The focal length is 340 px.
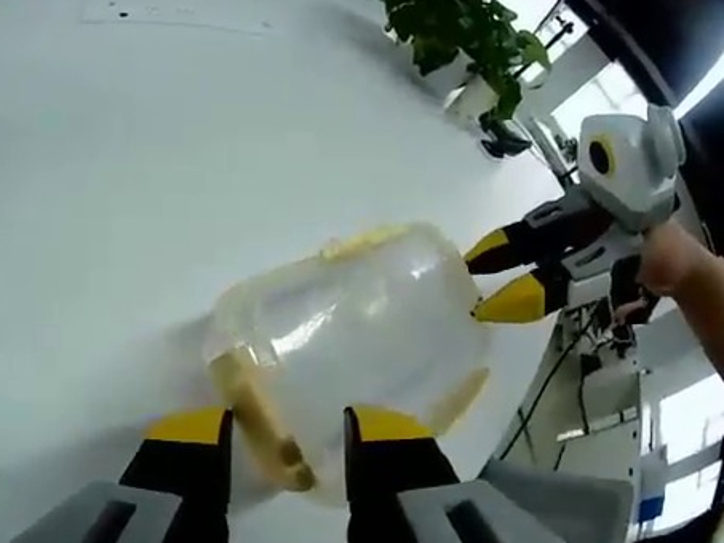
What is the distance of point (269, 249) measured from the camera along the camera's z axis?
0.23m

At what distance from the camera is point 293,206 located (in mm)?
265

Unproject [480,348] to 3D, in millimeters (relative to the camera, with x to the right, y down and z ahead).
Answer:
(83, 53, 220)

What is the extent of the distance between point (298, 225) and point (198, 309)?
0.11m

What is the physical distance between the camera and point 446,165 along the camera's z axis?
1.678ft

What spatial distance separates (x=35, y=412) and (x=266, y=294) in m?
0.14

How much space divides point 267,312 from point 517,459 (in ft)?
7.55

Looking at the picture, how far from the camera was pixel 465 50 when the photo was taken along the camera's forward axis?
54.6cm

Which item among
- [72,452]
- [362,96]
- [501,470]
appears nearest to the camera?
[72,452]

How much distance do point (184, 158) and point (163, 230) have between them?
2.58 inches

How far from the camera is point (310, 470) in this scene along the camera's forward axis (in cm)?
11.6

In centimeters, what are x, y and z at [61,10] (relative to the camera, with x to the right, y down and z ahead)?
(-30.9, -28.4, 16.6)

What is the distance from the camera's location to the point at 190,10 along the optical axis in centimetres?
29.4

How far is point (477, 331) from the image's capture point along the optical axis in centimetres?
22.3

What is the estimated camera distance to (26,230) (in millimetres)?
121

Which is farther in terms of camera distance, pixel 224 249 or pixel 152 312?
pixel 224 249

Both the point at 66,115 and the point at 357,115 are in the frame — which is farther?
the point at 357,115

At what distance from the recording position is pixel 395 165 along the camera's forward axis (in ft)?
1.32

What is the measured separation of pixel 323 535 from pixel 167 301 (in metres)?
0.18

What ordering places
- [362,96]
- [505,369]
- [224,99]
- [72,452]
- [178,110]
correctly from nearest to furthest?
[72,452], [178,110], [224,99], [505,369], [362,96]

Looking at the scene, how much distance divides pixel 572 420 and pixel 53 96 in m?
3.77

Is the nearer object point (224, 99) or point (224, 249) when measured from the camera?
point (224, 249)

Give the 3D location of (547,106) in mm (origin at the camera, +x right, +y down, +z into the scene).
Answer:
(3190, -2592, 4505)
